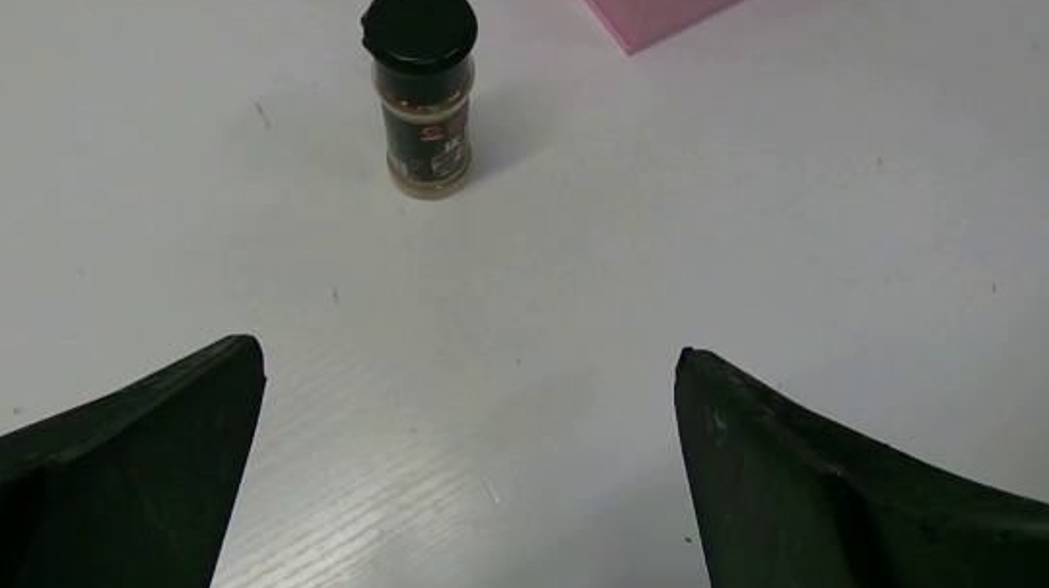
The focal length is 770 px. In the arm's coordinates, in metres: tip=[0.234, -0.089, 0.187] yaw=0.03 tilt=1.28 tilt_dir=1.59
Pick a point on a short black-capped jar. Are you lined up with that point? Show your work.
Short black-capped jar: at (420, 28)
Spot straight below the gripper: (464, 480)
Gap right in the image ~ -0.020 m
Gap up in the image ~ 0.142 m
Image right, in the arm's axes = (cos(yaw), sin(yaw)) = (cos(0.03), sin(0.03)) = (1.000, 0.030)
Image up, in the arm's axes = (-sin(yaw), cos(yaw)) = (-0.030, 1.000)
Move = gap right * image right + gap up * image up = -0.020 * (1.000, 0.030) + 0.142 * (-0.030, 1.000) = (-0.024, 0.141) m
Target = tip + move = (0.234, -0.089) + (-0.024, 0.141) = (0.210, 0.052) m
Distance to move = sqrt((-0.024)**2 + 0.141**2) = 0.143 m
Lined up (within 0.02 m)? 0.143 >= 0.02, so no
